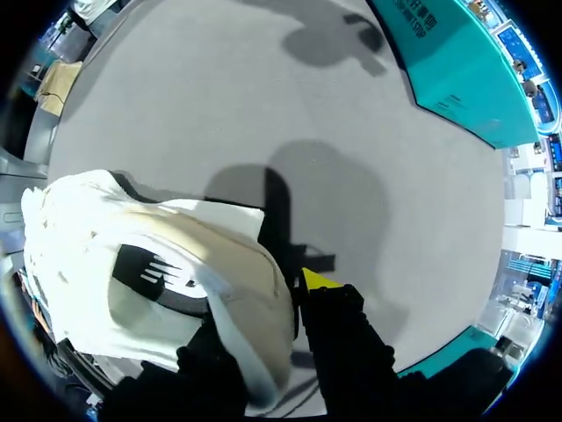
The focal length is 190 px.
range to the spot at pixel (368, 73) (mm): 157
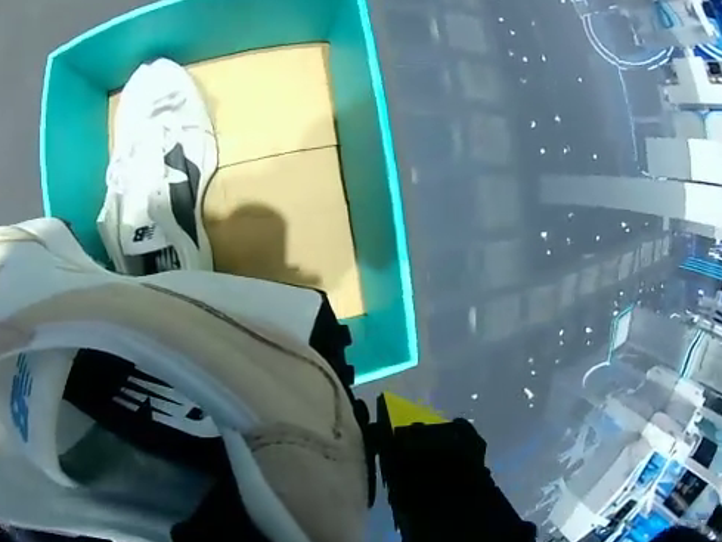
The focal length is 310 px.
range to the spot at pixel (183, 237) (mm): 240
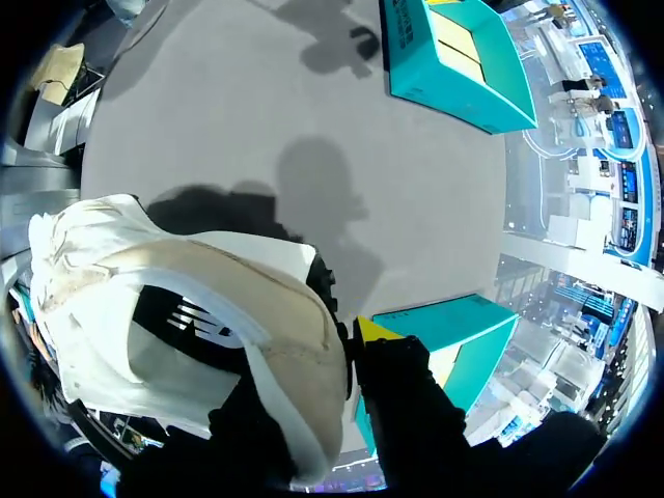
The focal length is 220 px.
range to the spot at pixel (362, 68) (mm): 302
